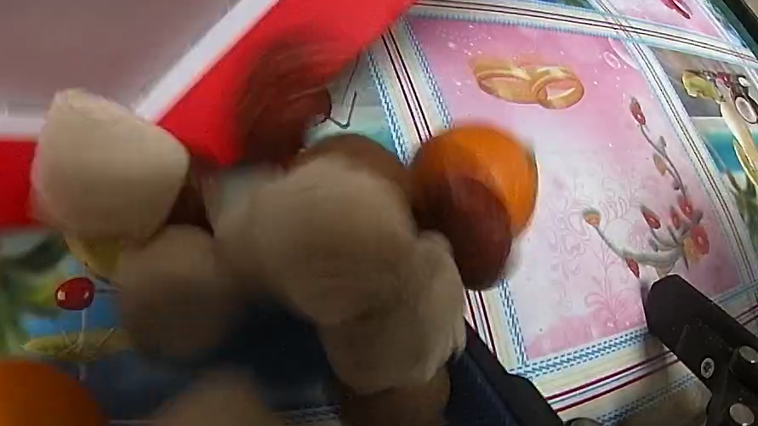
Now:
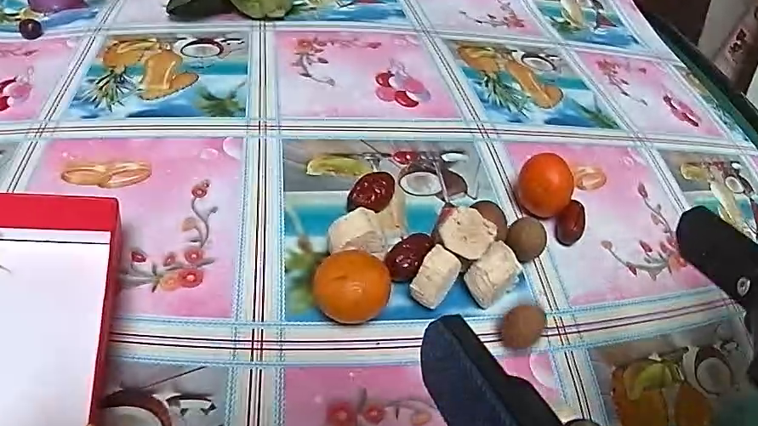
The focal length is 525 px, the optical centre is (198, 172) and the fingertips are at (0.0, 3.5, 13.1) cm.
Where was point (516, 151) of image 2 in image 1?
[433, 39]
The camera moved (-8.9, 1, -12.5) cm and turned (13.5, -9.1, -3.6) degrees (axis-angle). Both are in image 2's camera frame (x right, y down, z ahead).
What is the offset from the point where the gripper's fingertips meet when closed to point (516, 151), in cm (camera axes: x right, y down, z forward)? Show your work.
Match in image 1: (433, 39)
Lens distortion: too large to triangulate
Estimated depth ~ 29.0 cm
Right of the camera ~ 20.3 cm
Down from the camera ~ -1.3 cm
From the fingertips = (right, down, depth) - fingertips = (20.3, -1.3, 29.0) - (0.0, 3.5, 13.1) = (20.3, -4.8, 15.9) cm
Would closing now pinch that exact spot? no
